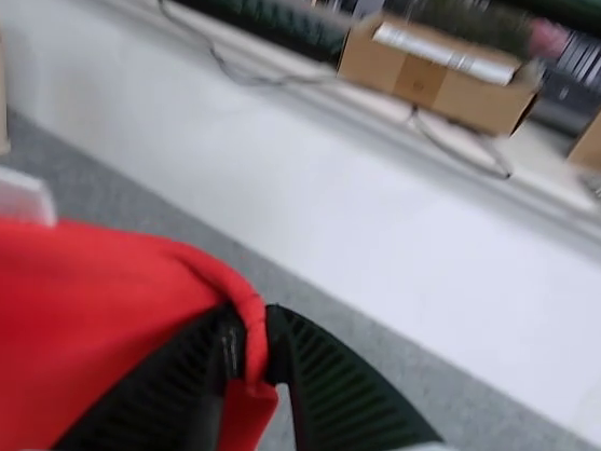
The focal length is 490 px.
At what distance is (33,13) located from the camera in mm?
639

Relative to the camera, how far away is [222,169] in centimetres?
63.1

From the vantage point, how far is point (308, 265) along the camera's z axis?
25.26 inches

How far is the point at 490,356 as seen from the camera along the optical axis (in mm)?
585

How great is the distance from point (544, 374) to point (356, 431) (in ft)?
1.860

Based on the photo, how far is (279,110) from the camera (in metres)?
0.560

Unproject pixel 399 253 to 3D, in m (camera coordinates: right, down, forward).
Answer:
(0.117, 0.032, 0.578)

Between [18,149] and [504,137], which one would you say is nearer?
[504,137]

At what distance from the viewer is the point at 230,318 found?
0.399 ft

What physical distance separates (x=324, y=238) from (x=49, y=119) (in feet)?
1.460

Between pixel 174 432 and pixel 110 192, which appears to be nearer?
pixel 174 432

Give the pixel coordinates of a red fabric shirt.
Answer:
(84,301)

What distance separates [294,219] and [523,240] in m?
0.265

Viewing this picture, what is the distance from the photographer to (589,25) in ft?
2.063

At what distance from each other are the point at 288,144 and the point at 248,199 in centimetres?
10.1

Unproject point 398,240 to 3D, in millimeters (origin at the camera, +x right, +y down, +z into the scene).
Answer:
(115, 17, 571)

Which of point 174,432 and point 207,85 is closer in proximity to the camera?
point 174,432

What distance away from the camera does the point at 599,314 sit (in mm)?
514
